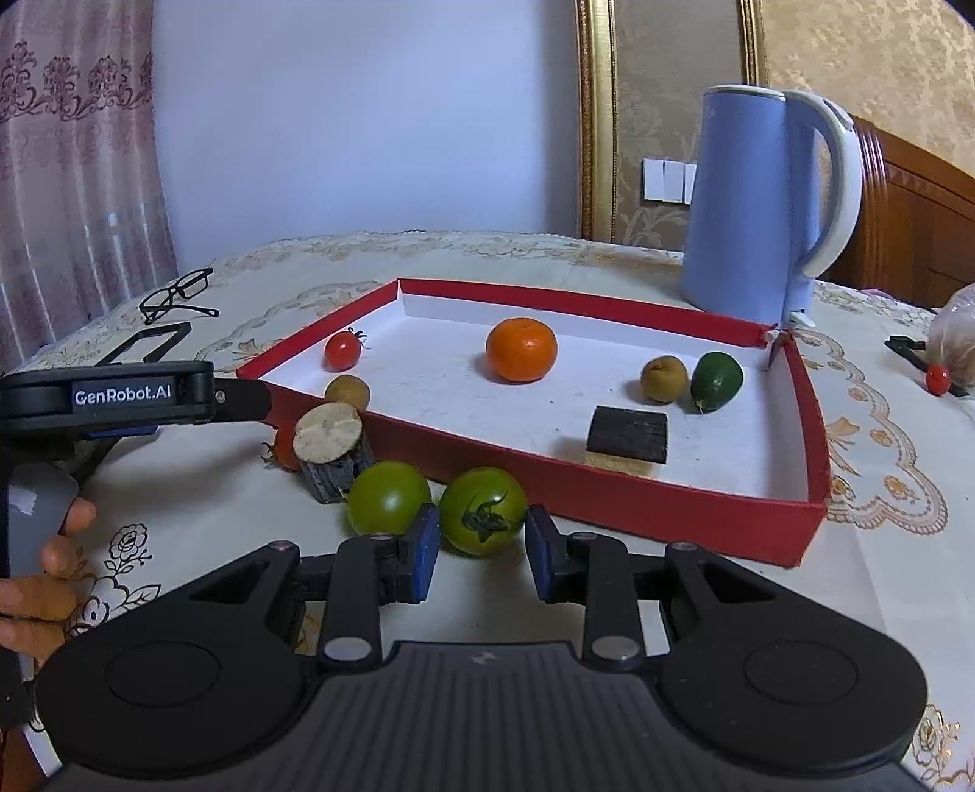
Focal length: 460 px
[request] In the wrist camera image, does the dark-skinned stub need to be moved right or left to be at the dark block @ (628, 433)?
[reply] Right
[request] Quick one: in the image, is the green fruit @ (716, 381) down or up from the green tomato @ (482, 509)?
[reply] Up
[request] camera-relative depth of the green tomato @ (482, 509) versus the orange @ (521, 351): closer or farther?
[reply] Closer
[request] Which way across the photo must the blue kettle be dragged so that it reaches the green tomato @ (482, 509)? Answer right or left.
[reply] Left
